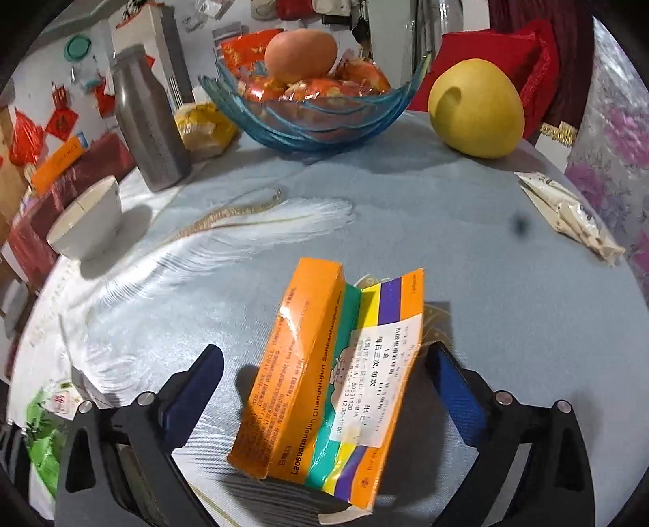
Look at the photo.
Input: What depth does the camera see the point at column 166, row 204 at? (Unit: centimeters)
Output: 22.9 centimeters
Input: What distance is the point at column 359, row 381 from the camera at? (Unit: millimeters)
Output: 93 millimeters
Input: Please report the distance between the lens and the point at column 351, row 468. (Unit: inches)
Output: 2.5 inches
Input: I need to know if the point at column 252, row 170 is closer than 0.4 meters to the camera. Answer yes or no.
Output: yes
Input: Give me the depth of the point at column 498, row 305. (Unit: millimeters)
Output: 119 millimeters
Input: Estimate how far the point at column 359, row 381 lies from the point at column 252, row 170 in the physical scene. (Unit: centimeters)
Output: 23.0 centimeters
